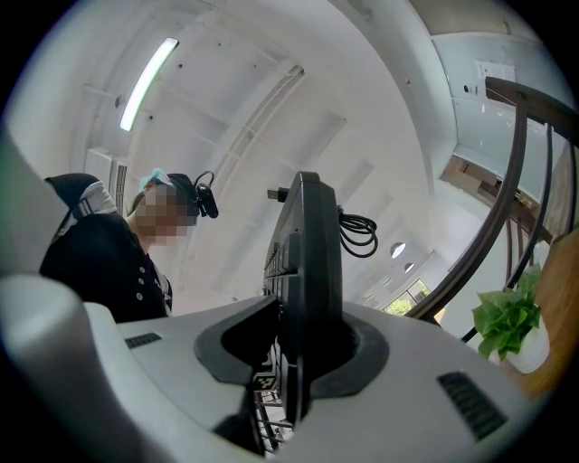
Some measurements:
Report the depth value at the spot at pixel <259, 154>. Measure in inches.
84.4in.
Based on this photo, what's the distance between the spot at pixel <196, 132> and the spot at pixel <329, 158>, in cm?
240.5cm.
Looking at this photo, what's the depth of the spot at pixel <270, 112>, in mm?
1774mm.
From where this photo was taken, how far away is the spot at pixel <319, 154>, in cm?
241.1cm.
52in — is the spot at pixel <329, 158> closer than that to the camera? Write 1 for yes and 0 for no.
0
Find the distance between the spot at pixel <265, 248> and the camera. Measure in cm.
346.9cm.
